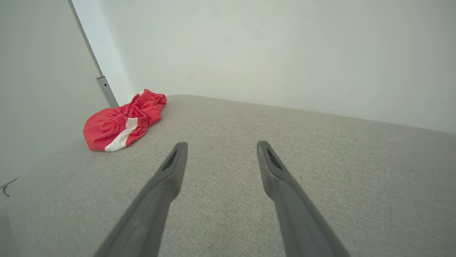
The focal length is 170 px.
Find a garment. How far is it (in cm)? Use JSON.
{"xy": [121, 127], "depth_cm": 33.7}
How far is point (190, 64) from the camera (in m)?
0.723
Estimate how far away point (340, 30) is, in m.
0.414
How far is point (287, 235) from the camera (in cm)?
6.5
